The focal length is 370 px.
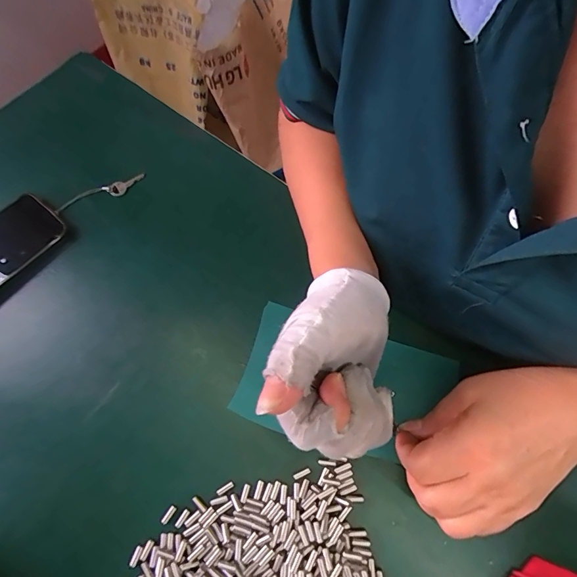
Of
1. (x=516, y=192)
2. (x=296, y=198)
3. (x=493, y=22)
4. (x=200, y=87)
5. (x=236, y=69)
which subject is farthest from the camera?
(x=200, y=87)

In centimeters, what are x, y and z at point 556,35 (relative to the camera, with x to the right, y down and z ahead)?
(10.2, -9.6, 14.0)

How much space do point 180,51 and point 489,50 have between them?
111.9 cm

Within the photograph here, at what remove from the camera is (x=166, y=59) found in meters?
1.03

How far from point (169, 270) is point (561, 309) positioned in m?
0.32

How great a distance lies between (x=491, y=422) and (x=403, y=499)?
0.324 feet

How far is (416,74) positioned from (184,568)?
346 millimetres

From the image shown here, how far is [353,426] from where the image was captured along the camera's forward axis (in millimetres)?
208

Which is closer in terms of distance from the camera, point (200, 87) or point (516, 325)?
point (516, 325)

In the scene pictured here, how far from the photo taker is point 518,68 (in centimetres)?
14.7

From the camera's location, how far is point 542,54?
14.3 centimetres

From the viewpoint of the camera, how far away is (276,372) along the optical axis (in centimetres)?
18.0

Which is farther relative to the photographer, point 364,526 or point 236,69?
point 236,69

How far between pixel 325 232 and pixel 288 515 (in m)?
0.21

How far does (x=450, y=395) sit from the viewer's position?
26.6 centimetres

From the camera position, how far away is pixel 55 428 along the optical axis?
311 millimetres

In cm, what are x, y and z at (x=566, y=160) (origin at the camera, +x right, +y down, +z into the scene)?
(12.7, -5.9, 16.8)

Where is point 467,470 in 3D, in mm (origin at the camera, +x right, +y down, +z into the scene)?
(109, 110, 223)

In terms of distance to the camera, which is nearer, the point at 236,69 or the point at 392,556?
the point at 392,556

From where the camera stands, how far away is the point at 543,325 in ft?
0.71

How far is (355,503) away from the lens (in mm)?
271

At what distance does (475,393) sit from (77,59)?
56.5 cm

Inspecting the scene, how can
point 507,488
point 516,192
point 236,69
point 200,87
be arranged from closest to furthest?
point 516,192, point 507,488, point 236,69, point 200,87
